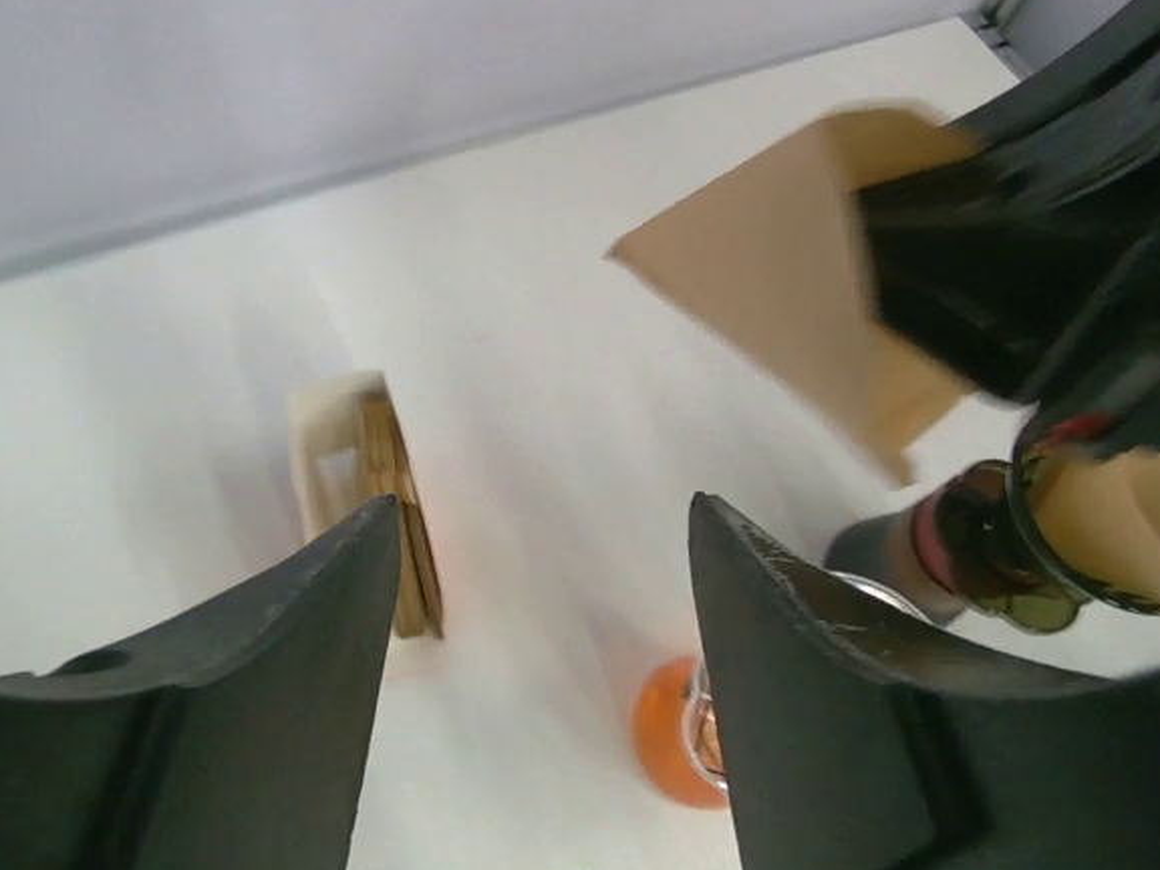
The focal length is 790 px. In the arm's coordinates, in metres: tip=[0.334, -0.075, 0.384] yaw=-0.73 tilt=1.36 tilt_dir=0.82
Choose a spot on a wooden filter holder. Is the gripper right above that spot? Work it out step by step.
Wooden filter holder: pixel (381, 448)
Going straight down, the gripper lands at: (487, 726)
Offset right in the image: about -0.066 m
Offset up in the image: about 0.133 m
Image right, in the arm's axes = (cos(yaw), sin(yaw)) = (cos(-0.73), sin(-0.73)) = (0.745, -0.667)
Image up, in the arm's axes = (-sin(yaw), cos(yaw)) = (0.667, 0.745)
Move = offset right * image right + offset up * image up = -0.066 * (0.745, -0.667) + 0.133 * (0.667, 0.745) = (0.040, 0.143) m
New position = tip + move = (0.334, -0.075) + (0.040, 0.143) = (0.374, 0.068) m
Distance to move = sqrt(0.040^2 + 0.143^2) = 0.148 m
Lined up (within 0.02 m)? 0.148 >= 0.02, so no
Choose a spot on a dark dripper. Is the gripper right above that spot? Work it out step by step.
Dark dripper: pixel (989, 554)
Going straight down, the gripper lands at: (487, 726)
Offset right in the image: about 0.262 m
Offset up in the image: about 0.072 m
Image right, in the arm's axes = (cos(yaw), sin(yaw)) = (cos(-0.73), sin(-0.73)) = (0.745, -0.667)
Image up, in the arm's axes = (-sin(yaw), cos(yaw)) = (0.667, 0.745)
Move = offset right * image right + offset up * image up = 0.262 * (0.745, -0.667) + 0.072 * (0.667, 0.745) = (0.243, -0.121) m
New position = tip + move = (0.334, -0.075) + (0.243, -0.121) = (0.577, -0.196) m
Distance to move = sqrt(0.243^2 + (-0.121)^2) = 0.271 m
Lined up (within 0.02 m)? 0.271 >= 0.02, so no
